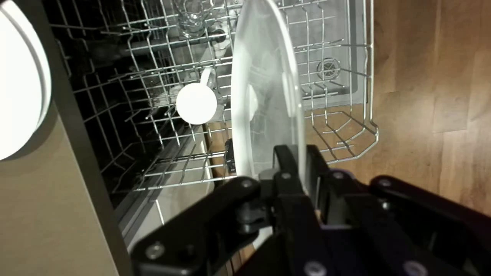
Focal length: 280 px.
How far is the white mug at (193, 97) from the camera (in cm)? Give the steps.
Actual size ≈ 8.2 cm
Endpoints: (175, 102), (215, 93)
Size in pixels = √((215 − 175)² + (102 − 93)²) = 41 px
Depth = focal length × actual size ÷ size in pixels = 280 × 8.2 ÷ 41 = 56.0 cm
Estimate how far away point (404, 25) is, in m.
1.164
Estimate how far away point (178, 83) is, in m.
0.654
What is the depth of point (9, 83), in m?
0.297
